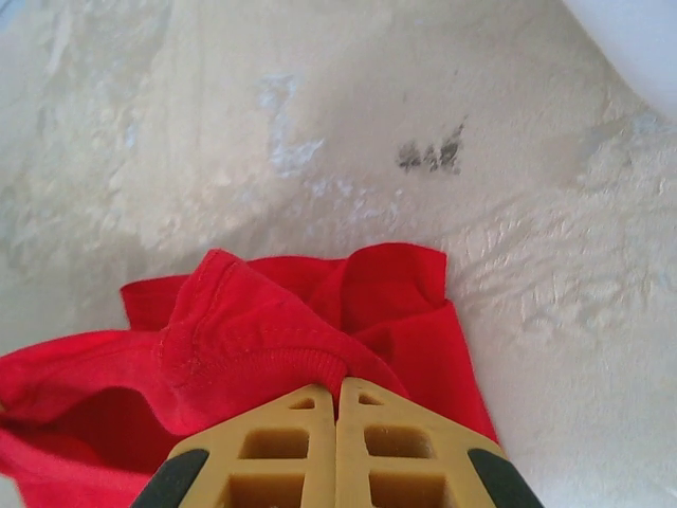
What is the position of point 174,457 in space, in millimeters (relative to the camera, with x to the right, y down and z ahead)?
(-24, 31, 62)

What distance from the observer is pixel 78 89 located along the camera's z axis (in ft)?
0.962

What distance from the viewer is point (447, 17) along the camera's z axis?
0.608 ft

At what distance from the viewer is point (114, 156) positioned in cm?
27.8

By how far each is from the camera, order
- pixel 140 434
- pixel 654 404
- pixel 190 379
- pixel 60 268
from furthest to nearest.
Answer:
pixel 60 268, pixel 140 434, pixel 654 404, pixel 190 379

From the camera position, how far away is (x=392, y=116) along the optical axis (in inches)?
7.74

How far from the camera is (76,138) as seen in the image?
295mm

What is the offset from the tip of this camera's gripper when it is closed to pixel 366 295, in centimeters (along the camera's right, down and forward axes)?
(1.3, -1.4, 9.4)

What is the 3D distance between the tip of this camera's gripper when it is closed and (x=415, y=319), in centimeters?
9.1

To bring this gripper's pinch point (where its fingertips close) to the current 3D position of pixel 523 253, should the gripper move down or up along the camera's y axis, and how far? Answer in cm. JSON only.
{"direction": "up", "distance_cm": 3.3}

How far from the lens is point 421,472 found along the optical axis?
59mm

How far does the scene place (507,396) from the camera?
0.579 ft

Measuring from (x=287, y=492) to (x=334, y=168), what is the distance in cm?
16.8

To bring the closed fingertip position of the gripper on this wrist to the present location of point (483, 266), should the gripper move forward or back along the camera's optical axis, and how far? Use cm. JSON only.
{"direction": "forward", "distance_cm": 8.6}

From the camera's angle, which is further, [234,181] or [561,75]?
[234,181]

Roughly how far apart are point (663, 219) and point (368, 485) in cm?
15.8

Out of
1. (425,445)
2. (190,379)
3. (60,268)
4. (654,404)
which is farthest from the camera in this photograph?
(60,268)

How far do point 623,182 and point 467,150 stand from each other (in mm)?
61

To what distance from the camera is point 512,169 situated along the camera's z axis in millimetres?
175

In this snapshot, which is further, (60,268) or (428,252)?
(60,268)

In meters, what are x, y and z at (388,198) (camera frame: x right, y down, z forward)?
(0.025, -0.025, 0.198)

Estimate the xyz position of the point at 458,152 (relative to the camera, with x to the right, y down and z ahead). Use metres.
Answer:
(0.054, -0.044, 0.184)

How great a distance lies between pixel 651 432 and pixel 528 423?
42 mm

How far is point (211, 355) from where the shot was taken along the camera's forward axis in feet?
0.374

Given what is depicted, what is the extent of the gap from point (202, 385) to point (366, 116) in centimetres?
14.4

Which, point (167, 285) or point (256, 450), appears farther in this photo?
point (167, 285)

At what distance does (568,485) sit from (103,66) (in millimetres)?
355
